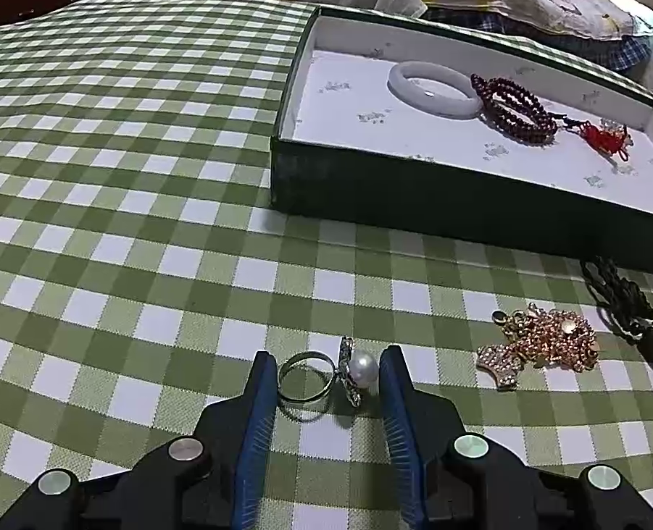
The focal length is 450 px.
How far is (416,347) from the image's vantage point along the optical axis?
0.487ft

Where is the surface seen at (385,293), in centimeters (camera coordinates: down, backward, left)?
(1.1, -16.3, -2.2)

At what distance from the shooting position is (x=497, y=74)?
0.324 m

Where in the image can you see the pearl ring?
[327, 375]

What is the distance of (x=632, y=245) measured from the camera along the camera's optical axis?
18.1cm

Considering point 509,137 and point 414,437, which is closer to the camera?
point 414,437

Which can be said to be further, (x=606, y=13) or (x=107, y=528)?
(x=606, y=13)

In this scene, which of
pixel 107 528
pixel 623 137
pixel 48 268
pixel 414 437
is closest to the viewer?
pixel 107 528

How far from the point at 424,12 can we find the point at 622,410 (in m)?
0.552

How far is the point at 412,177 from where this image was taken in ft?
0.544

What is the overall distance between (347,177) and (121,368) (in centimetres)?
10.7

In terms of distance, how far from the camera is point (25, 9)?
139.7cm

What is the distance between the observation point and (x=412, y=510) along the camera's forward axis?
7.1cm

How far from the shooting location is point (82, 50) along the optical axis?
0.293 m

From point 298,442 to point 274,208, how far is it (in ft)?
0.329

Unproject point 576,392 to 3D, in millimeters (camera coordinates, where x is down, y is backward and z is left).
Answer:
(48, -142, -93)

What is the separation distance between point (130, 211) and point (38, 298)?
0.055 m

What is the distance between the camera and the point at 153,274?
0.504 ft

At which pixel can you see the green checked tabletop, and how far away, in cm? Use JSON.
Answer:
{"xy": [35, 202], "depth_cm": 17.0}
